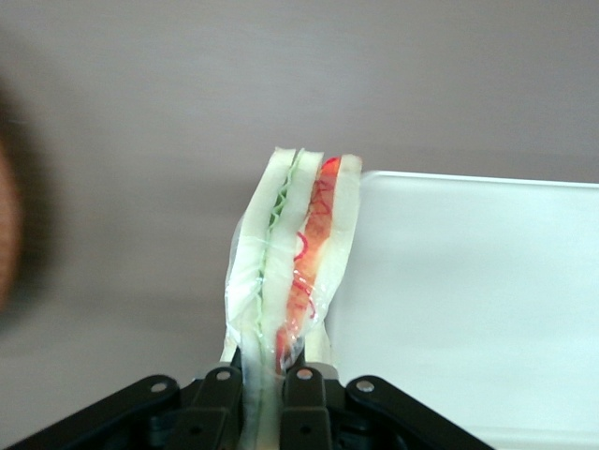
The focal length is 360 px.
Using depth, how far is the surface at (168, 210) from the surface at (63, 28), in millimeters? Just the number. 151
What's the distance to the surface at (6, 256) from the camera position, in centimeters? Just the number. 26
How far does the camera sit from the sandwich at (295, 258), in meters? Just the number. 0.14
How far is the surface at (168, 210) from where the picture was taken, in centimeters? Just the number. 30
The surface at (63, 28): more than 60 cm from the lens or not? no
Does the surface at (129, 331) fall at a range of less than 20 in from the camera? yes
